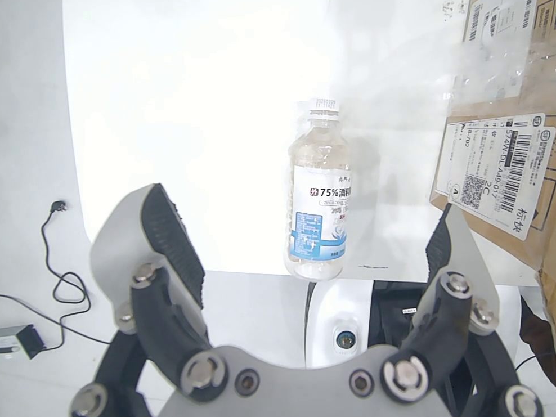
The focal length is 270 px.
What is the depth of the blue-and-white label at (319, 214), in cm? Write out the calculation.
True size ≈ 8.7 cm
Endpoints: (317, 260), (323, 169)
Size in pixels = √((323 - 317)² + (260 - 169)²) = 91 px
Distance = focal length × true size / size in pixels = 270 × 8.7 / 91 = 25.8 cm
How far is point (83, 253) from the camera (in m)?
0.976
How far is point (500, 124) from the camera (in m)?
0.201
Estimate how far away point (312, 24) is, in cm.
27.2
